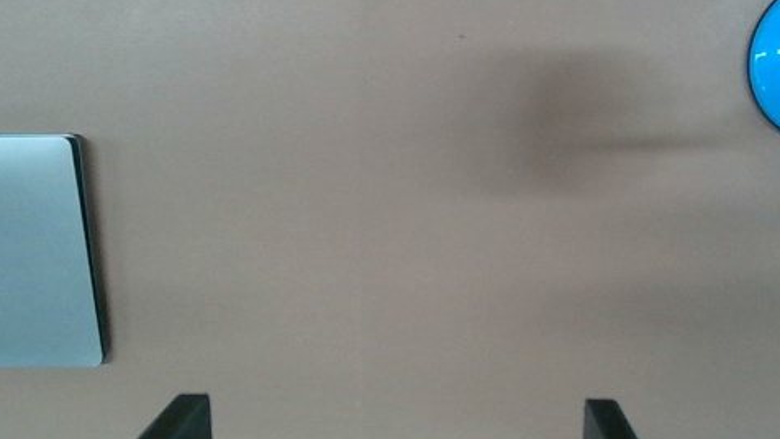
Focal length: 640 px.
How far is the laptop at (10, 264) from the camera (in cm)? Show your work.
Actual span ≈ 21.2 cm
Endpoints: (10, 135), (10, 366)
Span in the image = 366 - 135 = 231 px
Depth = focal length × actual span / span in the image = 640 × 21.2 / 231 = 58.7 cm
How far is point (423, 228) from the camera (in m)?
0.556
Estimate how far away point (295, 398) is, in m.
0.585
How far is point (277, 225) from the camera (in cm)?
55.6
